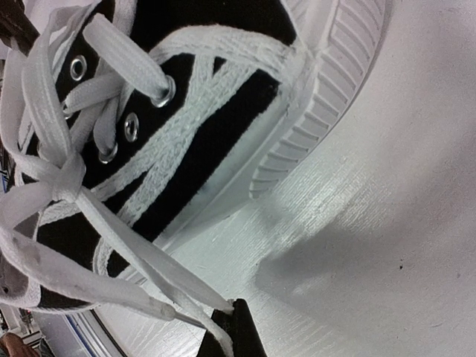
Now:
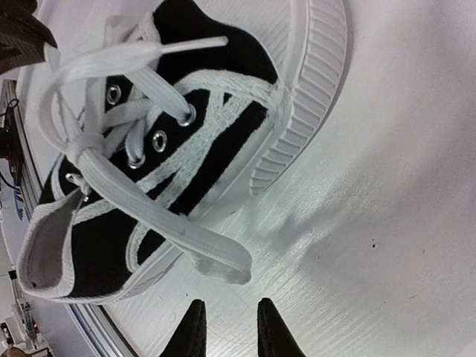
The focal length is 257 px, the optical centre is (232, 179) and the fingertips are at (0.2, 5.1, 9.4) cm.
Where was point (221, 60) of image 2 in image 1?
[214, 10]
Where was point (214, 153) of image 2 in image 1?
[199, 146]
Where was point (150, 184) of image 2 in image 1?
[118, 185]
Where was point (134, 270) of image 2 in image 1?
[106, 284]
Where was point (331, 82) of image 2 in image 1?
[366, 52]
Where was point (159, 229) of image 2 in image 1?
[122, 252]
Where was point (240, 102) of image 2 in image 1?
[238, 71]
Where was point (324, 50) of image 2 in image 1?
[362, 4]
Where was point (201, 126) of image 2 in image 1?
[181, 107]
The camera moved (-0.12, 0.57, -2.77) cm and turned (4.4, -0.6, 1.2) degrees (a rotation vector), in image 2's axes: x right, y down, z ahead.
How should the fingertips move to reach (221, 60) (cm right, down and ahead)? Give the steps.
Same point in image 1: (214, 10)
Lens distortion: too large to triangulate
Depth by eye ≈ 8.3 cm
Right of the camera ≈ -0.4 cm
Down from the camera ≈ -4.1 cm
From the fingertips = (right, down, depth) − fingertips = (-0.4, -4.1, 8.3) − (0.2, 5.1, 9.4) = (-0.6, -9.2, -1.1) cm
Is that point where the fingertips would close? no
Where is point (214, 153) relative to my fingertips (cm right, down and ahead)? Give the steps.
Same point in image 1: (199, 146)
Lens distortion: small
Without the rotation = (199, 146) rotated by (-4.4, 0.6, -1.2) degrees = (201, 167)
Parallax in y = 167 − 153 = 14 px
Pixels from centre = 167 − 179 = -12 px
Depth = (focal length × move down − pixels from centre × move ahead) ÷ parallax = (257 × 0.57 − (-12) × (-2.77)) ÷ 14 = (146.49 − 33.24) ÷ 14 = 113.25 ÷ 14 = 8.1 cm
Right of the camera = (x − centre x) × depth ÷ focal length = (214 − 232) × 8.1 ÷ 257 = -0.6 cm
Down from the camera = (y − centre y) × depth ÷ focal length = (153 − 179) × 8.1 ÷ 257 = -0.8 cm
From the fingertips = (right, down, depth) − fingertips = (-0.6, -0.8, 8.1) − (0.2, 5.1, 9.4) = (-0.8, -5.9, -1.3) cm
Is that point where the fingertips would close? no
